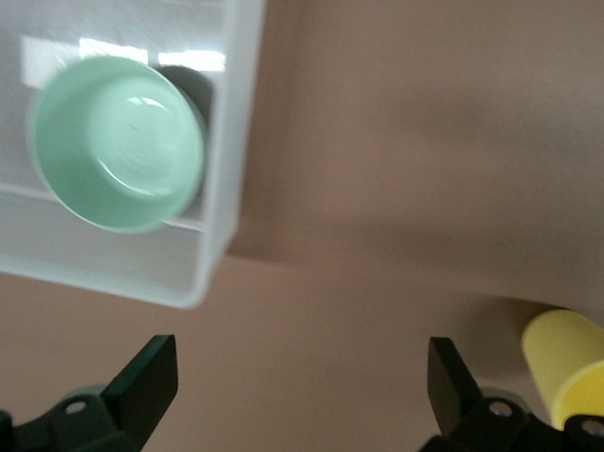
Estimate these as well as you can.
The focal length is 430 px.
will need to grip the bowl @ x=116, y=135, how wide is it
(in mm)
About 121 mm across.
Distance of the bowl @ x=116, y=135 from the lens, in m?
Roughly 0.331 m from the viewpoint.
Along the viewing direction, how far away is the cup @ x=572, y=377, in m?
Roughly 0.271 m from the viewpoint.
